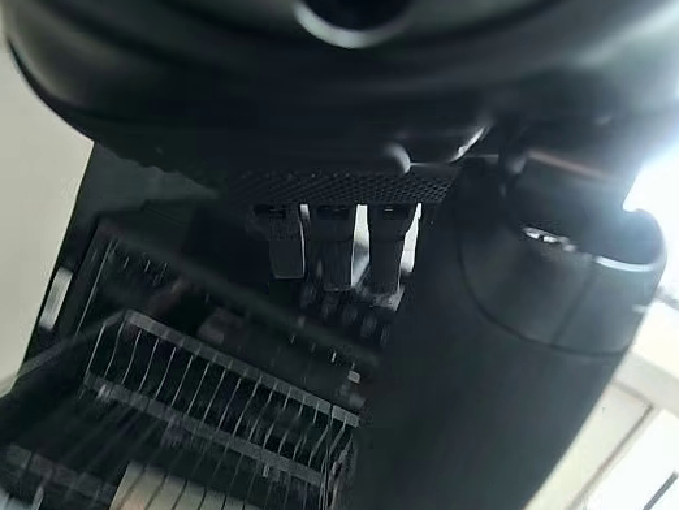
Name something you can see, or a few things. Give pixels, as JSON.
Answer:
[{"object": "wires", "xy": [210, 393]}]

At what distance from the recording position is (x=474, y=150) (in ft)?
0.198

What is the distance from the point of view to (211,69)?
5.1 cm

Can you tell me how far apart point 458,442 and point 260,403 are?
1.517ft

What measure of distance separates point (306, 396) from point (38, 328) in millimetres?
303

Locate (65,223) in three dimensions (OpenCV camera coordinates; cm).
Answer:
(-27.5, -3.1, 42.2)

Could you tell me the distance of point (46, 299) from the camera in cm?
43.9

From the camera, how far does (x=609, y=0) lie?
40 mm

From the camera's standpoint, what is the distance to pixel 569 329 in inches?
2.28

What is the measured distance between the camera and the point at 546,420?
0.212ft

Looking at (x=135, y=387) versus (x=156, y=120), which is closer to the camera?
(x=156, y=120)

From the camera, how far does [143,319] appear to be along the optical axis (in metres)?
0.462

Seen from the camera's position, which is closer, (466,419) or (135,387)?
(466,419)

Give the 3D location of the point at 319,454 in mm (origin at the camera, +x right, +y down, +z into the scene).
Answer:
(-26, 261, 501)

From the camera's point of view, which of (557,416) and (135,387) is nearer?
(557,416)

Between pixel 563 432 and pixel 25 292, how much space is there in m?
0.521

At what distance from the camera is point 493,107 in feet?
0.167

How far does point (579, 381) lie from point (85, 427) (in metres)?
0.558
